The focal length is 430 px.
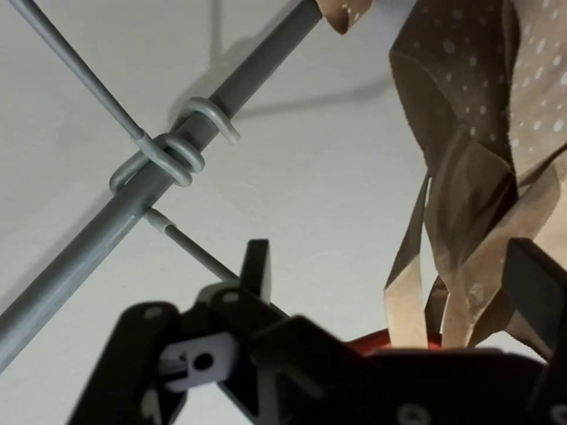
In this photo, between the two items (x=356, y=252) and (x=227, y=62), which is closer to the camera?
(x=227, y=62)

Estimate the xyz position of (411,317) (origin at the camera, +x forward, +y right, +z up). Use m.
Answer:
(0.205, 0.062, -0.051)

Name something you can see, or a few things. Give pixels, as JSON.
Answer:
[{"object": "red hook", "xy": [368, 342]}]

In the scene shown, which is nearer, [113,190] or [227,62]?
[113,190]

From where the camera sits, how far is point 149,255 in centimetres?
50.6

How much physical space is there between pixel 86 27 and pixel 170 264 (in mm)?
281

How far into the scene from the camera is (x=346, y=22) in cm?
22.9

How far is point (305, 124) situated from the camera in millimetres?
617

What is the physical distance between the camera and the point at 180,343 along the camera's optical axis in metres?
0.109

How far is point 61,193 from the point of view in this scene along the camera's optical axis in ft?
1.550

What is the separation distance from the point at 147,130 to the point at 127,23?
12.4cm

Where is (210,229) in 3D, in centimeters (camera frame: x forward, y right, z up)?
(54.4, -9.0, -2.2)

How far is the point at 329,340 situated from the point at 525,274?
0.088m

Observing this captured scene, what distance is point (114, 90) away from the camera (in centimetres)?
50.4

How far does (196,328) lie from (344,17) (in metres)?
0.184

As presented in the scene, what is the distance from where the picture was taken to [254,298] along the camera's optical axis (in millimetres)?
117

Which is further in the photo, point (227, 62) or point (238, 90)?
point (227, 62)

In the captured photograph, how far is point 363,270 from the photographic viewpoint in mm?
653
